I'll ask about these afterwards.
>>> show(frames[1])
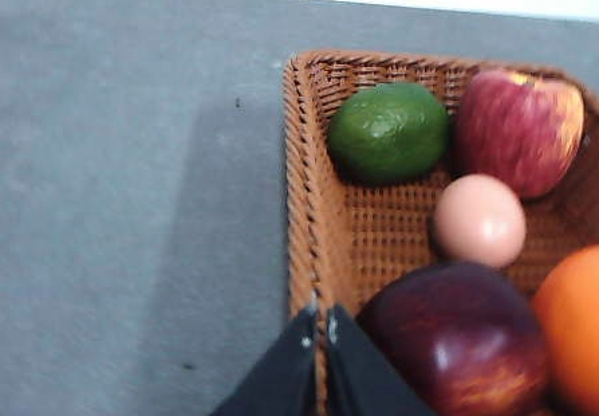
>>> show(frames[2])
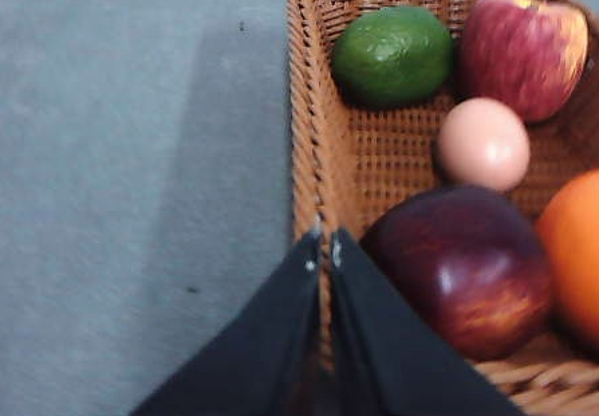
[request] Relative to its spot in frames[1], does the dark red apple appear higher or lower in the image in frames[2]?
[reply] higher
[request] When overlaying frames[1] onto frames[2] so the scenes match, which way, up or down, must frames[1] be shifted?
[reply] up
